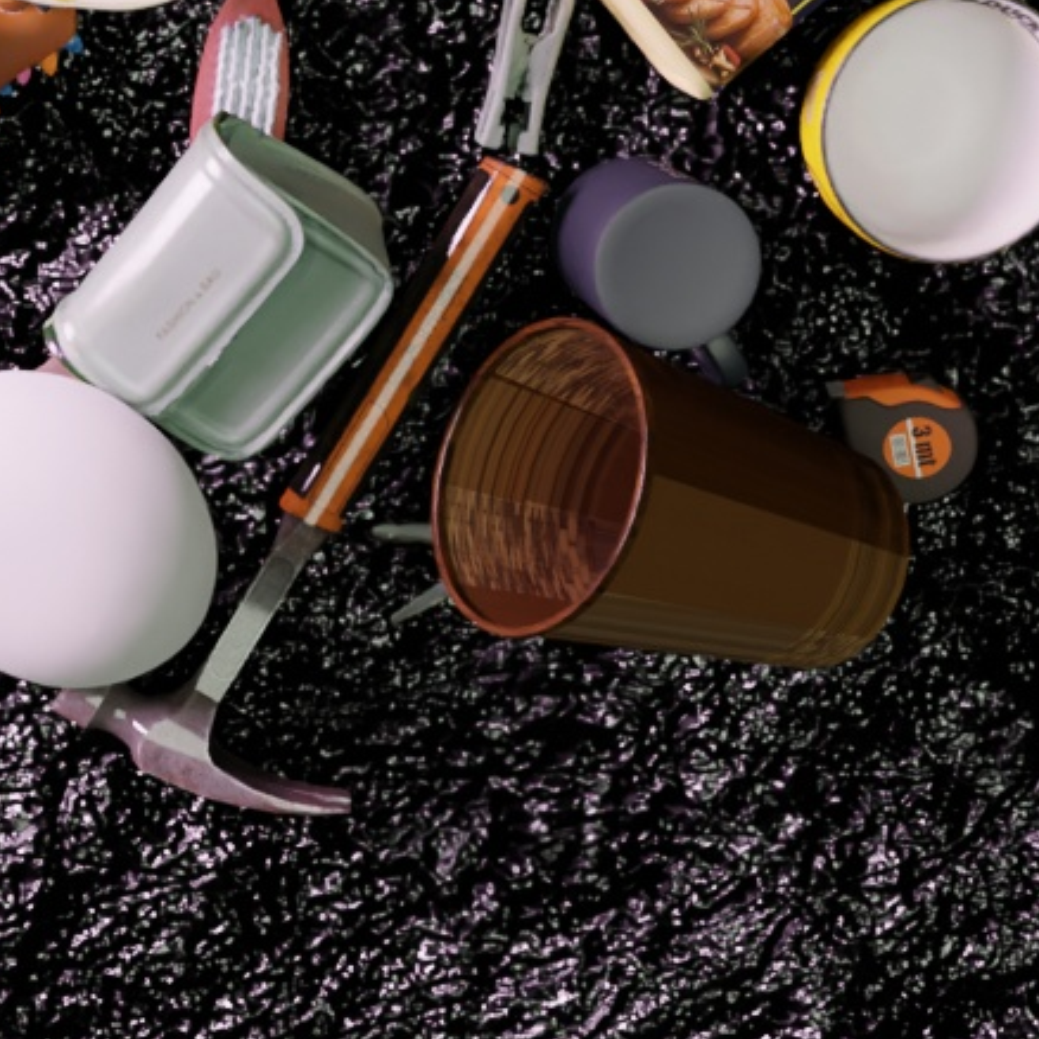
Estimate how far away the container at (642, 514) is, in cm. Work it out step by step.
Edges: (431, 505), (904, 505)
True size ~ 20.1 cm
Size in pixels = 904 - 431 = 473 px
Focal length ~ 2180 px
Distance from the camera = focal length * true size / size in pixels = 2180 * 20.1 / 473 = 92.6 cm
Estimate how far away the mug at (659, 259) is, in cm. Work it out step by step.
Edges: (561, 212), (753, 301)
True size ~ 9.1 cm
Size in pixels = sqrt((753 - 561)**2 + (301 - 212)**2) = 212 px
Distance from the camera = focal length * true size / size in pixels = 2180 * 9.1 / 212 = 93.6 cm
